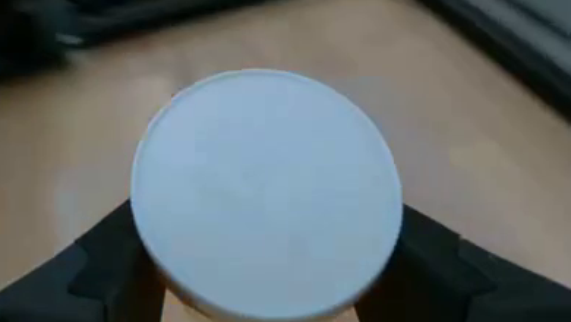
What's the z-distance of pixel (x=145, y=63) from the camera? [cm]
around 38.1 cm
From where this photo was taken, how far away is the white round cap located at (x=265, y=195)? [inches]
around 3.0 in
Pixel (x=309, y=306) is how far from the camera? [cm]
around 7.2 cm
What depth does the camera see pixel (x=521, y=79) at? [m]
around 0.374 m
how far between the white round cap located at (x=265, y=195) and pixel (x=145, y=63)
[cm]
around 33.7 cm
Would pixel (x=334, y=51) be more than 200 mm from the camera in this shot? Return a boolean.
true
